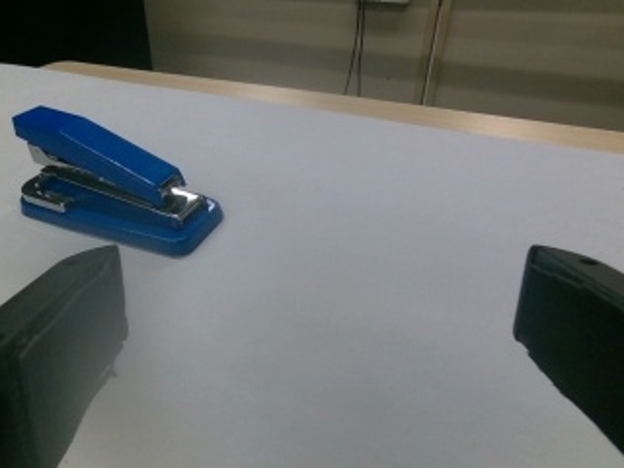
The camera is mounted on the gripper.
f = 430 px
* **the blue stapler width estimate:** 5.8 centimetres
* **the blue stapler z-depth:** 25.4 centimetres
